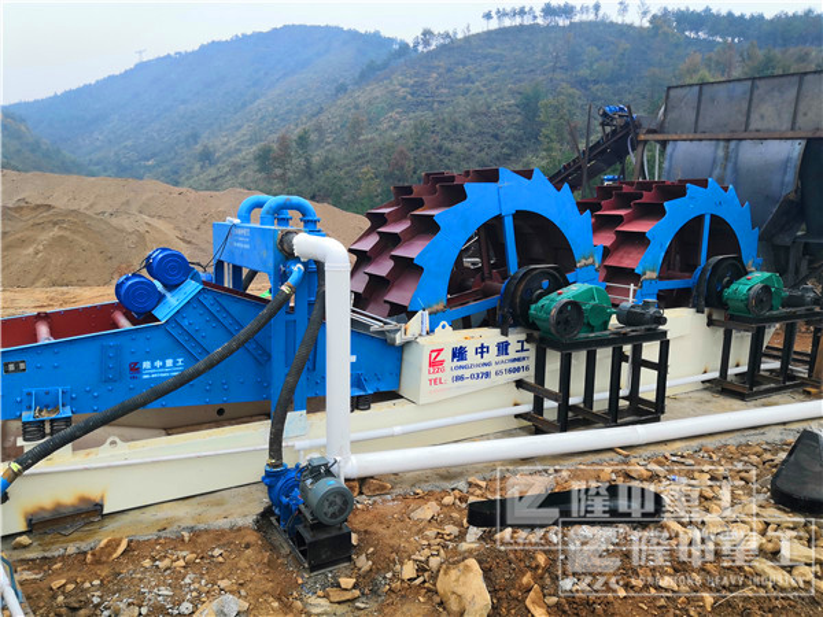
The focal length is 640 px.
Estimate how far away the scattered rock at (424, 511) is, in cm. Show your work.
Edge pixels: (411, 519), (437, 503)
Physical size ≈ 22.8 cm
Apparent size = √((437 - 411)² + (519 - 503)²) = 31 px
Depth = focal length × physical size / apparent size = 640 × 22.8 / 31 = 470.7 cm
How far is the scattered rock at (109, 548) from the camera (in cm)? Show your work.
Edge pixels: (85, 557), (128, 543)
Physical size ≈ 31.1 cm
Apparent size = √((128 - 85)² + (557 - 543)²) = 45 px
Depth = focal length × physical size / apparent size = 640 × 31.1 / 45 = 442.3 cm
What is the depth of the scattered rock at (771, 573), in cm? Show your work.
Edge pixels: (753, 560), (794, 587)
Physical size ≈ 31.1 cm
Apparent size = √((794 - 753)² + (587 - 560)²) = 49 px
Depth = focal length × physical size / apparent size = 640 × 31.1 / 49 = 406.2 cm
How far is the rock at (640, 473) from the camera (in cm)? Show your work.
Edge pixels: (626, 469), (651, 476)
Physical size ≈ 23.8 cm
Apparent size = √((651 - 626)² + (476 - 469)²) = 26 px
Depth = focal length × physical size / apparent size = 640 × 23.8 / 26 = 585.8 cm
